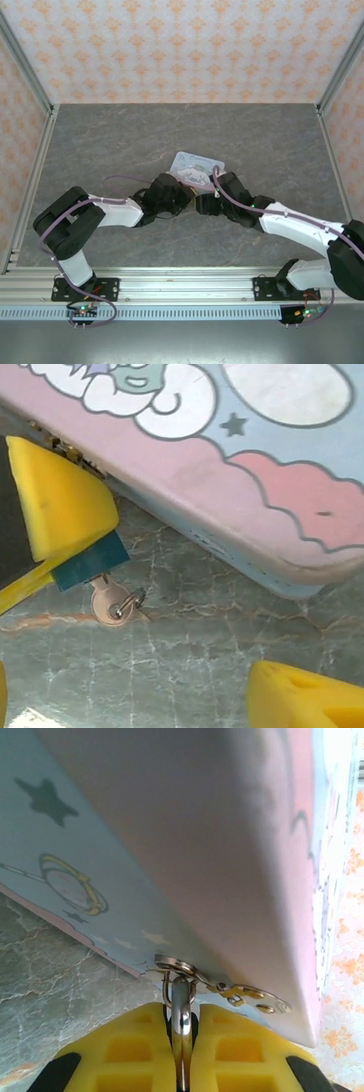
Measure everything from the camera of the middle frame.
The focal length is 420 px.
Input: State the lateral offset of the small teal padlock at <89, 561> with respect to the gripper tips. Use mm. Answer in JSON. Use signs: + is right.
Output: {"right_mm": -11}
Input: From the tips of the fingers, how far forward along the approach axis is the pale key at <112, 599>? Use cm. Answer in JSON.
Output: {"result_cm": 4.1}
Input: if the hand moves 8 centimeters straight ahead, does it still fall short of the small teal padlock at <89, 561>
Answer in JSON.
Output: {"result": false}
